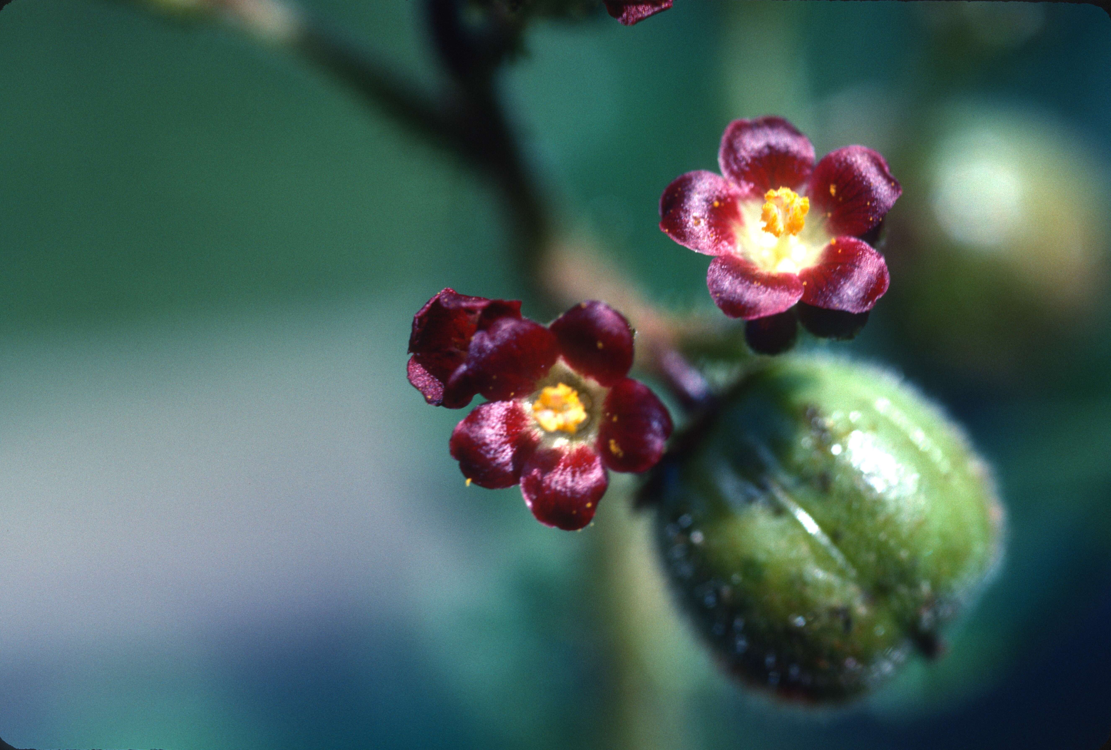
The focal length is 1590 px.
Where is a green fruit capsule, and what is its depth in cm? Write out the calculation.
Position in the image: (823, 527)
Edge pixels: (703, 633), (947, 420)
Apparent size = sqrt((947 - 703)^2 + (633 - 420)^2) = 324 px
Actual size: about 1.1 cm
Depth = focal length * actual size / apparent size = 1590 * 1.1 / 324 = 5.4 cm
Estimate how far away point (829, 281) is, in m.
0.05
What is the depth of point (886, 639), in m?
0.05
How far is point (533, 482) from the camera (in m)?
0.05
